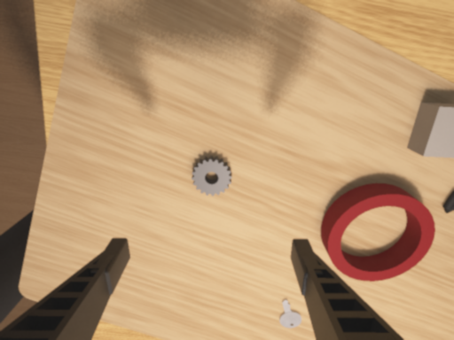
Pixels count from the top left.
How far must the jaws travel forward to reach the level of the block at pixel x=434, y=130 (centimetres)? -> 9.8 cm
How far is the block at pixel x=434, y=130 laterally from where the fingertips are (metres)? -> right: 0.178 m
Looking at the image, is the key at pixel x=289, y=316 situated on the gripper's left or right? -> right
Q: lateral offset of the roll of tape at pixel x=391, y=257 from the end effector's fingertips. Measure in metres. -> right: 0.181 m
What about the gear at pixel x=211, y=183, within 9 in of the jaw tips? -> yes
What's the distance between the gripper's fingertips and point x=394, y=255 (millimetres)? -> 233 mm
